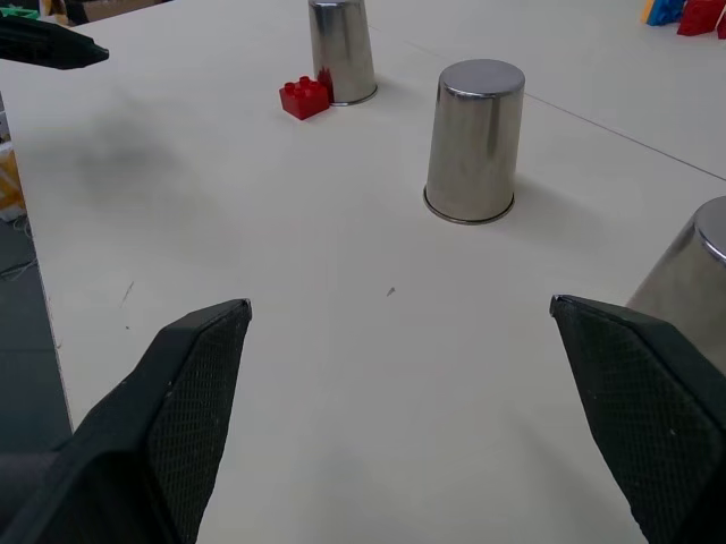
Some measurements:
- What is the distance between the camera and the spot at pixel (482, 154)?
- Around 250 mm.
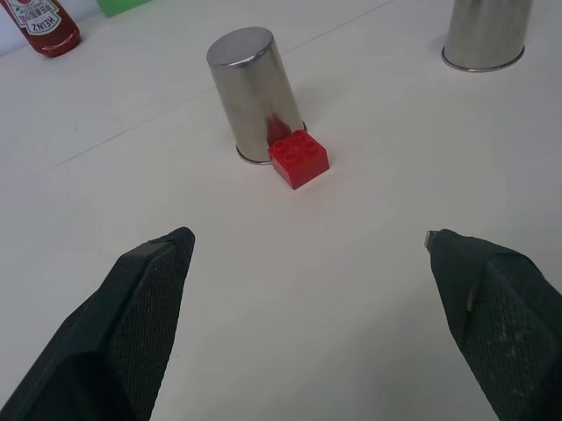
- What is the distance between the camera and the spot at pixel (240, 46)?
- Around 223 mm.
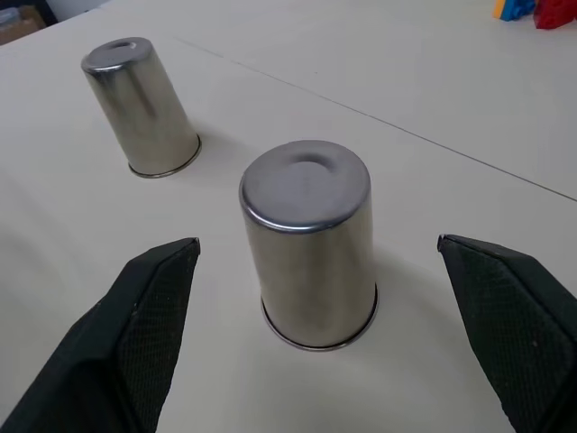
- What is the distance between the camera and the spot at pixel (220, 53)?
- Around 397 mm.
